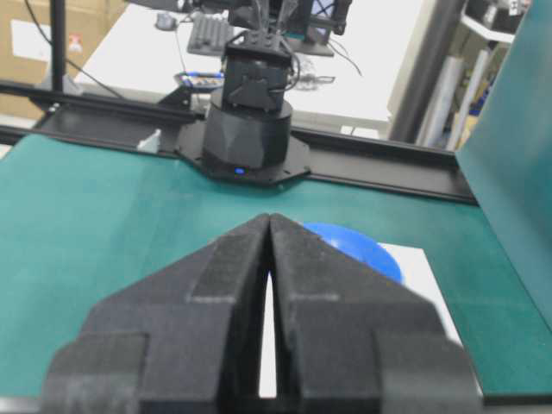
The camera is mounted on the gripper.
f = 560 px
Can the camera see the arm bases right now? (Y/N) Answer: Y
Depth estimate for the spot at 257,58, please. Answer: Depth: 57.0 centimetres.
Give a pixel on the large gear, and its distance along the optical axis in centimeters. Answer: I can't spot any large gear.
